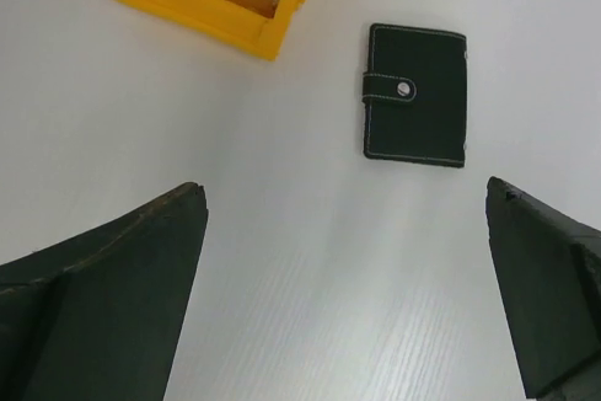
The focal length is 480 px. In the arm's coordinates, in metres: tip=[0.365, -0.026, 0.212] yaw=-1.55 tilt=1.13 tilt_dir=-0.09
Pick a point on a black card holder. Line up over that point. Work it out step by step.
Black card holder: pixel (414, 87)
Spot straight below the gripper: (280, 225)
Offset right in the image ≈ 0.095 m
Offset up in the image ≈ 0.101 m
Image right, in the arm's axes = (cos(yaw), sin(yaw)) = (cos(-1.55), sin(-1.55)) = (0.021, -1.000)
Image up, in the arm's axes = (-sin(yaw), cos(yaw)) = (1.000, 0.021)
Move = offset right × image right + offset up × image up = 0.095 × (0.021, -1.000) + 0.101 × (1.000, 0.021) = (0.103, -0.093) m
New position = tip + move = (0.365, -0.026) + (0.103, -0.093) = (0.468, -0.119) m
Distance to move = √(0.103² + (-0.093)²) = 0.139 m
Lined up to begin with (within 0.02 m)? 0.139 ≥ 0.02, so no
